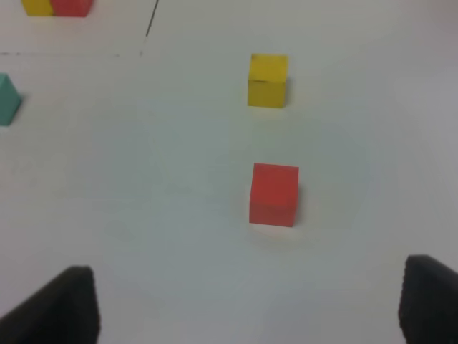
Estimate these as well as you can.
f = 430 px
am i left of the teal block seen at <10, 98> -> Nope
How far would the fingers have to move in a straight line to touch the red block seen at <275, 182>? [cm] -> That's about 26.0 centimetres.
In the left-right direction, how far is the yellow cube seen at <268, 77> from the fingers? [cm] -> I'd say 4.7 centimetres right.
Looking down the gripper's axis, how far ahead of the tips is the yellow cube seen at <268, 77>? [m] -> 0.355 metres ahead.
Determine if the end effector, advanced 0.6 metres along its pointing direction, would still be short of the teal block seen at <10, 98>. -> Nope
